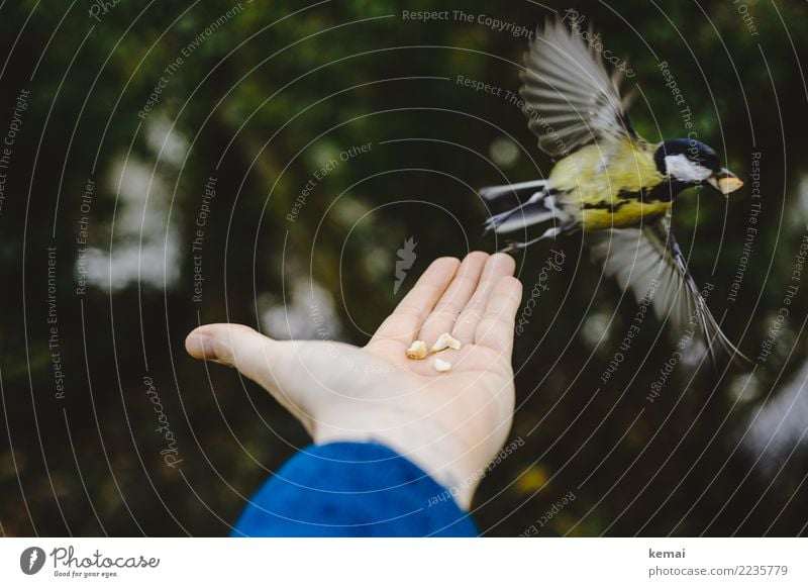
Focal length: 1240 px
Distance of the bird @ (x=609, y=181) from the lens? Reply in plain English.
In camera coordinates, the bird @ (x=609, y=181) has a depth of 578 mm.
Estimate depth: pixel (x=771, y=224). Reply in plain English.
The range from the camera to pixel (x=771, y=224) is 610 mm.
How far is pixel (x=651, y=155) to the bird @ (x=609, y=181)? Reply in plain English.
The segment joining pixel (x=651, y=155) and the bird @ (x=609, y=181) has a length of 23 mm.
Next, the distance between pixel (x=487, y=498) and pixel (x=154, y=417). Reply in plain English.
The estimated distance from pixel (x=154, y=417) to pixel (x=487, y=498) is 183 mm.
Who's farther from the camera here, pixel (x=651, y=155) or pixel (x=154, y=417)? Reply in plain English.
Of pixel (x=651, y=155) and pixel (x=154, y=417), the more distant from the viewpoint is pixel (x=154, y=417).
Camera-to-pixel (x=487, y=498) range? Reply in plain English.
The camera sees pixel (x=487, y=498) at a depth of 661 mm.
